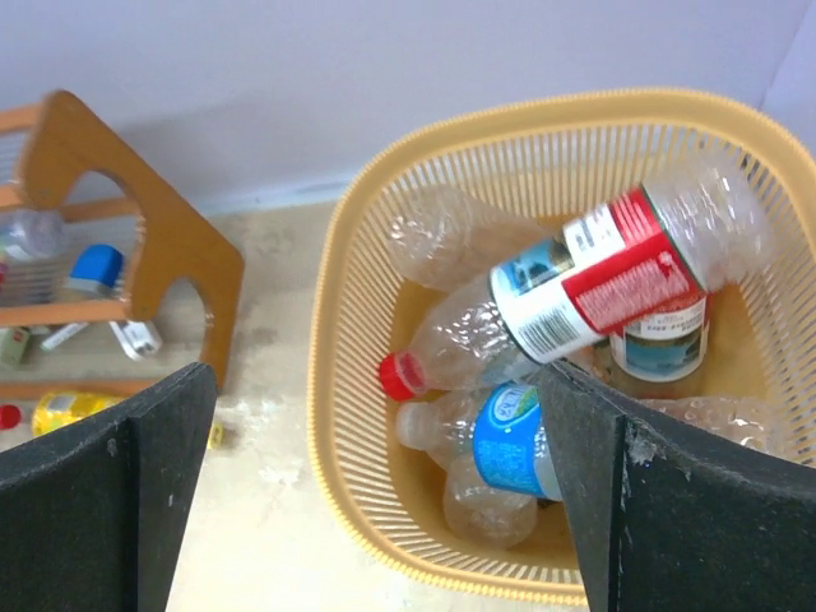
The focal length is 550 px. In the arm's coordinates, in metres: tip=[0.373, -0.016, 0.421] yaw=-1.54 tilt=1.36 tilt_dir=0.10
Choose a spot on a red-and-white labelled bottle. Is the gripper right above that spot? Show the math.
Red-and-white labelled bottle: pixel (596, 281)
Where the gripper would land: (481, 480)
Offset right in the picture ~ 0.074 m
Offset up in the picture ~ 0.083 m
Picture right, in the arm's axes = (cos(yaw), sin(yaw)) = (cos(-1.54), sin(-1.54)) = (0.031, -1.000)
Picture up, in the arm's axes = (-sin(yaw), cos(yaw)) = (1.000, 0.031)
Move = offset right * picture right + offset up * picture up = 0.074 * (0.031, -1.000) + 0.083 * (1.000, 0.031) = (0.085, -0.071) m
Target = tip + move = (0.373, -0.016) + (0.085, -0.071) = (0.458, -0.087) m
Distance to move = sqrt(0.085**2 + (-0.071)**2) = 0.111 m
Lined up (within 0.02 m)? 0.111 >= 0.02, so no
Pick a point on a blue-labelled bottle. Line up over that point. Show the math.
Blue-labelled bottle: pixel (506, 441)
Where the gripper would land: (481, 480)
Offset right in the picture ~ 0.019 m
Offset up in the picture ~ 0.016 m
Picture right, in the arm's axes = (cos(yaw), sin(yaw)) = (cos(-1.54), sin(-1.54)) = (0.031, -1.000)
Picture up, in the arm's axes = (-sin(yaw), cos(yaw)) = (1.000, 0.031)
Move = offset right * picture right + offset up * picture up = 0.019 * (0.031, -1.000) + 0.016 * (1.000, 0.031) = (0.017, -0.019) m
Target = tip + move = (0.373, -0.016) + (0.017, -0.019) = (0.390, -0.035) m
Distance to move = sqrt(0.017**2 + (-0.019)**2) = 0.025 m
Lined up before the move (within 0.02 m)? 0.025 >= 0.02, so no
